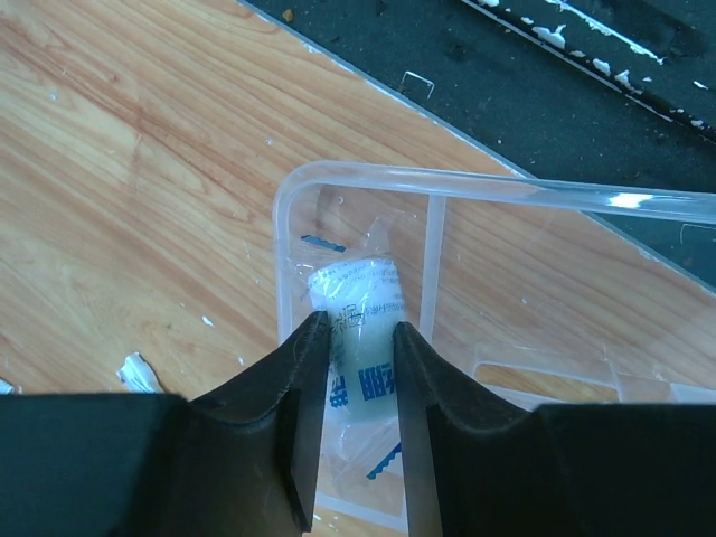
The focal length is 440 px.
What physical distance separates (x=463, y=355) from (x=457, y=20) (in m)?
0.128

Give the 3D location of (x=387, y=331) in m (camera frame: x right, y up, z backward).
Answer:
(0.007, -0.019, -0.143)

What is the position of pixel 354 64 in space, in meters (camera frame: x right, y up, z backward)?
(-0.004, 0.083, -0.174)

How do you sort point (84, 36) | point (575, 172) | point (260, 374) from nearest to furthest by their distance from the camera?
point (260, 374)
point (575, 172)
point (84, 36)

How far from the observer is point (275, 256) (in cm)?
19.4

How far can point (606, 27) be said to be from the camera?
0.430ft

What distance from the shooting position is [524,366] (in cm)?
17.5

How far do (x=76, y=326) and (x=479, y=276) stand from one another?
23.2 cm

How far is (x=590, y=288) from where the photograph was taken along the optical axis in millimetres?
157

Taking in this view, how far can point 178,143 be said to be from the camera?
190 mm

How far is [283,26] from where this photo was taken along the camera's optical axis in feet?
0.537

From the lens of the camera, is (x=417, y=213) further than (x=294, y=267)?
No

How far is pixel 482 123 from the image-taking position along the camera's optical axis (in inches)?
6.58

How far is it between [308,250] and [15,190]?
173mm

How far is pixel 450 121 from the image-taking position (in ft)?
0.561

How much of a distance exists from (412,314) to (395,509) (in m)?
0.112

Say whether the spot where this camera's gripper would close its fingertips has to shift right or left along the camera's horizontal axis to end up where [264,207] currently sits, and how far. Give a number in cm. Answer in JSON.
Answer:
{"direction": "left", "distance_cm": 4.2}

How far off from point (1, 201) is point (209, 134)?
0.479ft

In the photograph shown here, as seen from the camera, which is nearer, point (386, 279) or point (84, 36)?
point (386, 279)

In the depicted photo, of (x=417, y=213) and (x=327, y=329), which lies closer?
(x=327, y=329)

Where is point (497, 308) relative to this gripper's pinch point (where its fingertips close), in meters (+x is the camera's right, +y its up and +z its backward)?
(0.052, 0.005, -0.021)

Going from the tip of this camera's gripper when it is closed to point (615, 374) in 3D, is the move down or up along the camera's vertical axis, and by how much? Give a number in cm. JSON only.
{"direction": "down", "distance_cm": 2.0}

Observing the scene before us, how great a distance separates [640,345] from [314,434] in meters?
0.127

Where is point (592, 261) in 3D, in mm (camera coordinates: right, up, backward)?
(81, 4, -154)

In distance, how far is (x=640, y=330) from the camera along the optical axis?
6.17 inches

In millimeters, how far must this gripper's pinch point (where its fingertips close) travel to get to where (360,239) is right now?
43

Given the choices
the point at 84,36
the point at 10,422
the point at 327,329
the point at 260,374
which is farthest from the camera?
the point at 84,36
